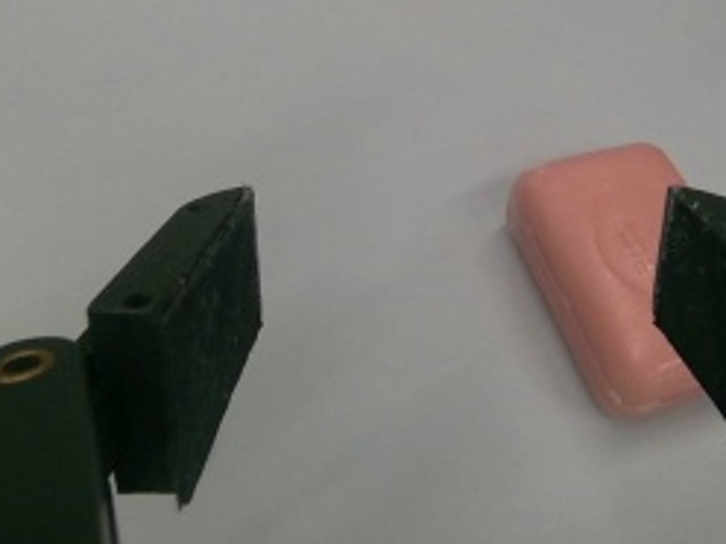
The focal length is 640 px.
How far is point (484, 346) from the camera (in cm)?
19.0
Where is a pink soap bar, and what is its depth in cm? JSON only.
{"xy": [586, 200], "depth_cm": 19.0}
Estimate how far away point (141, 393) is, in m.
0.069
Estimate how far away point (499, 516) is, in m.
0.162
